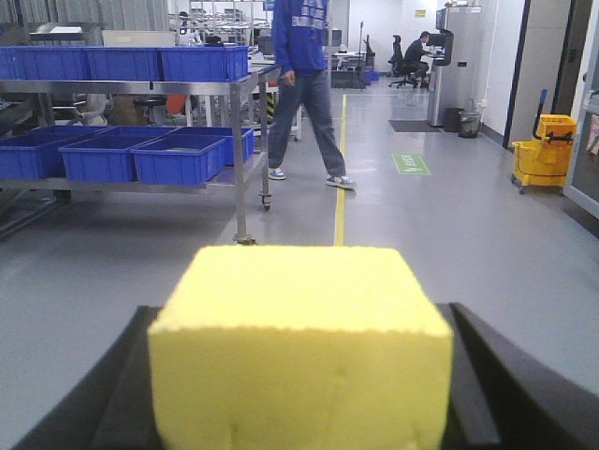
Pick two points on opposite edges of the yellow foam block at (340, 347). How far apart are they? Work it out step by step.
Real size ≈ 4.8 cm
Edges: (149, 347), (452, 347)
Apparent size = 452 − 149 = 303 px
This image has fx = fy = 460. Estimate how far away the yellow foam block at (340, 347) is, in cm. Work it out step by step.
Distance from the camera = focal length × real size / apparent size = 460 × 4.8 / 303 = 7.3 cm
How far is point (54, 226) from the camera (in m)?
2.73
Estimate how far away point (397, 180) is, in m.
3.52
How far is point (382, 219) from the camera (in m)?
2.80
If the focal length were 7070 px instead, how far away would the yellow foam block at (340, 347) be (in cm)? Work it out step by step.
Distance from the camera = focal length × real size / apparent size = 7070 × 4.8 / 303 = 112.0 cm
